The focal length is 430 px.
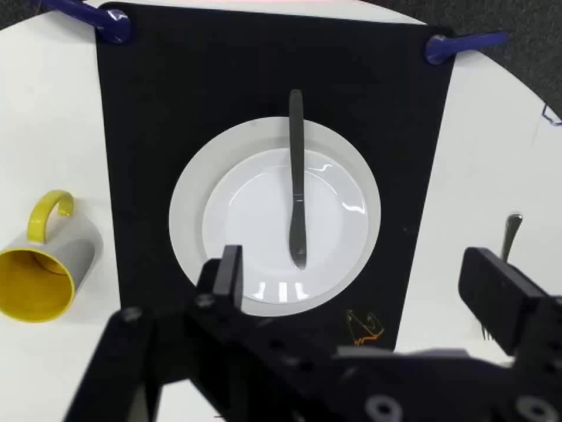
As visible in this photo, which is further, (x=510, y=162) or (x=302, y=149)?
(x=510, y=162)

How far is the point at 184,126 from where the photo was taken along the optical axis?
1.443 feet

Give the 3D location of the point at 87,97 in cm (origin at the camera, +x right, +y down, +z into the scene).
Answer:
(-18.9, -11.1, 41.9)

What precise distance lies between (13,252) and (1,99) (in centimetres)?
14.7

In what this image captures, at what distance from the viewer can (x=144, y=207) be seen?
469mm

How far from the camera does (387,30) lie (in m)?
0.425

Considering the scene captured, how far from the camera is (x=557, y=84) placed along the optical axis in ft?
4.168

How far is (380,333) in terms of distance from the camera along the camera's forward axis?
22.49 inches

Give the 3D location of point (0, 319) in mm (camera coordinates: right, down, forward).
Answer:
(-326, 126, 497)

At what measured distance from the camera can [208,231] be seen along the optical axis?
466mm

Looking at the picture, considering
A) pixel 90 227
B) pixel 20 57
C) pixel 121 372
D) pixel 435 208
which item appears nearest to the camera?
pixel 121 372

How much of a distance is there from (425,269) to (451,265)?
0.113 ft

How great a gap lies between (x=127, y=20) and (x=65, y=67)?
3.00 inches

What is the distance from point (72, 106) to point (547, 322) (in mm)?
434

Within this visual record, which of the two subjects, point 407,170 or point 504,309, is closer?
point 504,309

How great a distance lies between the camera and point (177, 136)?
1.454ft

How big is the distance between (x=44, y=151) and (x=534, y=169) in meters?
0.548

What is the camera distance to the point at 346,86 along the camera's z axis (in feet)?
1.451

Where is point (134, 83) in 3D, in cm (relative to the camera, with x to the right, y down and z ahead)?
(-14.3, -12.5, 41.9)

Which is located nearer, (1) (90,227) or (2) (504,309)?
(2) (504,309)

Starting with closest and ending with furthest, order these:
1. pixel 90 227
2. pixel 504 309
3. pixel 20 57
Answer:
pixel 504 309 < pixel 20 57 < pixel 90 227

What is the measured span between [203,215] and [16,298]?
0.192 metres

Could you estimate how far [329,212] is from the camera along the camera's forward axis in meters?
0.483
